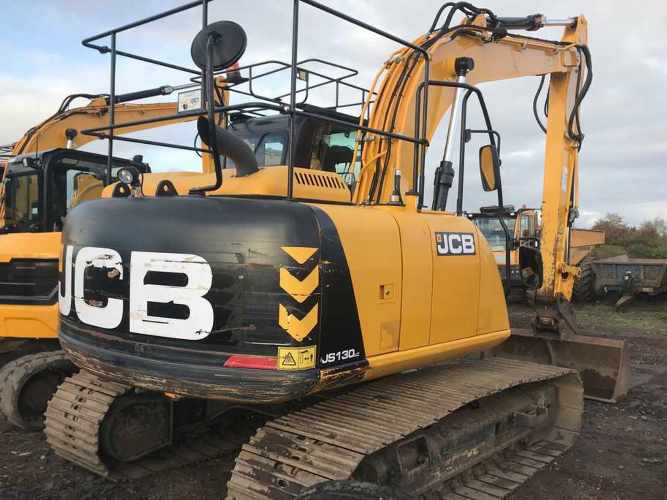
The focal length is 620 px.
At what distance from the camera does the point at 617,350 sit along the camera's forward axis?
6.07m

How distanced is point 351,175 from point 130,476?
2.54 metres

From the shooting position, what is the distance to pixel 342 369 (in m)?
3.02

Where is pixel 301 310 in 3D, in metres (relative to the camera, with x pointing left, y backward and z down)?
(0.14, -2.83, 0.28)

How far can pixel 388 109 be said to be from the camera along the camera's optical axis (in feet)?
14.2

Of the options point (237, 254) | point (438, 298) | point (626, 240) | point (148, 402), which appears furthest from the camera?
point (626, 240)

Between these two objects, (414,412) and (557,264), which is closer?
(414,412)

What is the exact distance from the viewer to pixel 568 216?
6.46 m

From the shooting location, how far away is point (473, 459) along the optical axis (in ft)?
13.2

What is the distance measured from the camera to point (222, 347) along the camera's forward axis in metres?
2.86

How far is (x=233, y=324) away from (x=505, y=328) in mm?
2277

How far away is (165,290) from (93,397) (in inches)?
65.2

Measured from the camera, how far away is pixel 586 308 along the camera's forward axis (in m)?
14.8

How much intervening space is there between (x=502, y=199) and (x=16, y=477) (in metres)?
3.93

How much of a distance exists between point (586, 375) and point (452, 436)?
311cm

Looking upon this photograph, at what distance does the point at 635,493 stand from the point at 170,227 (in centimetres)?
365

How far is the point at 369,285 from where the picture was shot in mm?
3154

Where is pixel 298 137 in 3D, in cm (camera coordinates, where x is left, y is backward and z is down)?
(27, -474, -86)

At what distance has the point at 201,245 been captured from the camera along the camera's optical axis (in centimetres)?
288

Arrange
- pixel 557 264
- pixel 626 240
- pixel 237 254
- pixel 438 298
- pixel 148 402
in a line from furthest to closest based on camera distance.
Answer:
1. pixel 626 240
2. pixel 557 264
3. pixel 148 402
4. pixel 438 298
5. pixel 237 254

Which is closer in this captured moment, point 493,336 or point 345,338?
point 345,338

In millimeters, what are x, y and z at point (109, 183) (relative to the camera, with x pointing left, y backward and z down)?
(1411, -3893, -421)

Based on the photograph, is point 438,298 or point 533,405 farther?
point 533,405
